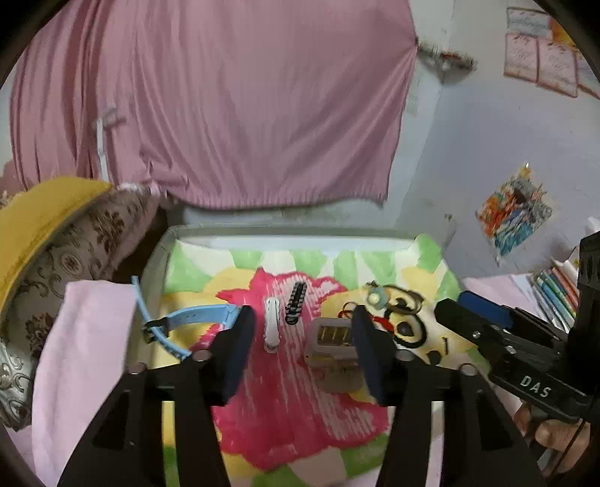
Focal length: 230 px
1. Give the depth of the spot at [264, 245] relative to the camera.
10.8 inches
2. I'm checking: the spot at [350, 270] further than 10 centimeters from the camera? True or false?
True
